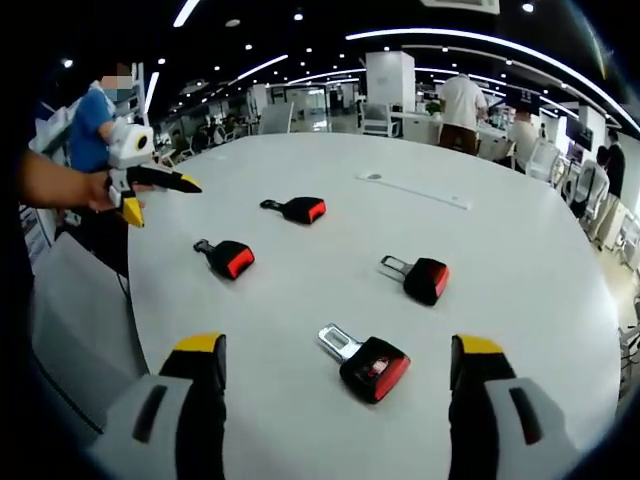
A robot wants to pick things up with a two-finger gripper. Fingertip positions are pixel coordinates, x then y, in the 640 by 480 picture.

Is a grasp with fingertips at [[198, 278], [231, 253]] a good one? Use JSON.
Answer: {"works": false, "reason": "finger_hits_object"}

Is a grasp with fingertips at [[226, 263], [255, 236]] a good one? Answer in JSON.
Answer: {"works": false, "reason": "finger_hits_object"}

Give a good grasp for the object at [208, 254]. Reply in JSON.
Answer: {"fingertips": [[206, 274], [260, 255]]}

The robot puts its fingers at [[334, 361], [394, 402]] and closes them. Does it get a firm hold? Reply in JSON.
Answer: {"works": true}

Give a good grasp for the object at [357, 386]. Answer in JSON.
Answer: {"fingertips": [[346, 399], [396, 345]]}

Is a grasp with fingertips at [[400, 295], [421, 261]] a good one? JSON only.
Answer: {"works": true}

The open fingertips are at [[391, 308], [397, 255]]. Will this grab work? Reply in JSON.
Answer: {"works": false, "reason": "misses"}

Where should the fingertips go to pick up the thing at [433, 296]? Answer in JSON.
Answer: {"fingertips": [[414, 256], [416, 311]]}

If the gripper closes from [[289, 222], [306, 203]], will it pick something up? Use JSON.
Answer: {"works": true}

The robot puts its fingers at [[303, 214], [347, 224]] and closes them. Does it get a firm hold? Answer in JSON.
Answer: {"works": false, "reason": "finger_hits_object"}

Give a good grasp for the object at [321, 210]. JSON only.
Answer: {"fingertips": [[301, 226], [328, 206]]}

